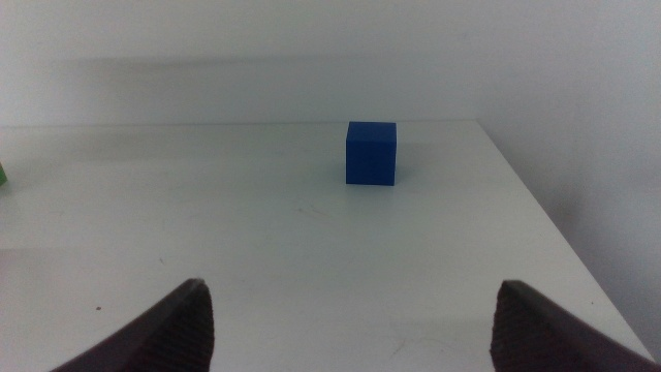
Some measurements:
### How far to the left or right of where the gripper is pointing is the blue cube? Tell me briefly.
Best guess: 3.5 cm right.

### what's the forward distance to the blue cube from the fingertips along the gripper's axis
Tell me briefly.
About 35.1 cm.

